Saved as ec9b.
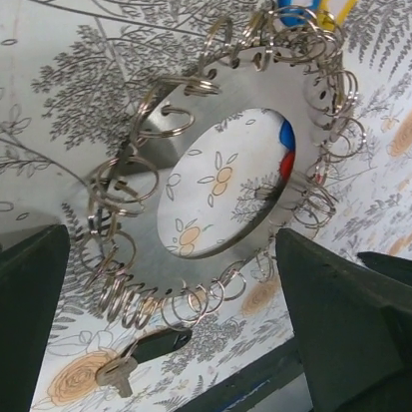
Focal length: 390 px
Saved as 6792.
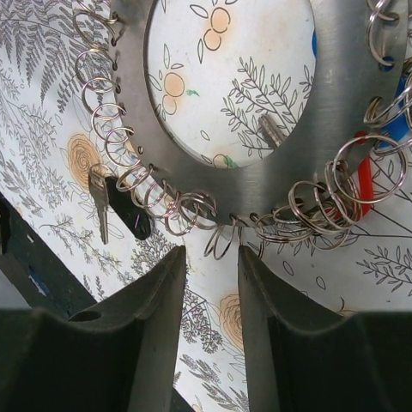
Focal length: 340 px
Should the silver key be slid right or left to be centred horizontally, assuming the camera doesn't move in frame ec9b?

right

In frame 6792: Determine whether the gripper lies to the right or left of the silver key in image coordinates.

right

